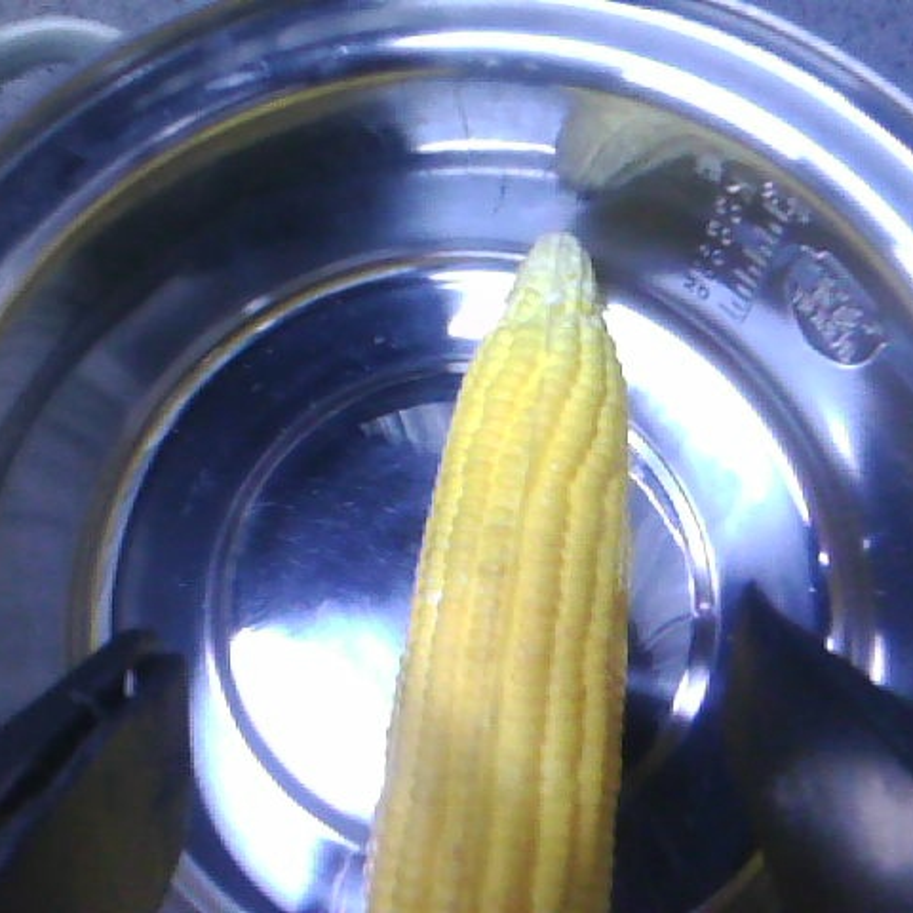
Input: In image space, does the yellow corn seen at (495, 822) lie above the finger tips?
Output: No
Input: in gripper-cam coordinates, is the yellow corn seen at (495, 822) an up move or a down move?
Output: Down
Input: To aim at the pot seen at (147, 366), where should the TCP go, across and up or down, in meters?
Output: 0.073m left, then 0.006m up
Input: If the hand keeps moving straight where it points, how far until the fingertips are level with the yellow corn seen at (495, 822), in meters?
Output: 0.011m
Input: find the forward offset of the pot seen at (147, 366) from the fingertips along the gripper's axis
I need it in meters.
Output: 0.123m
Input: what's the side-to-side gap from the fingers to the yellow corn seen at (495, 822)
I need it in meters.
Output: 0.006m right
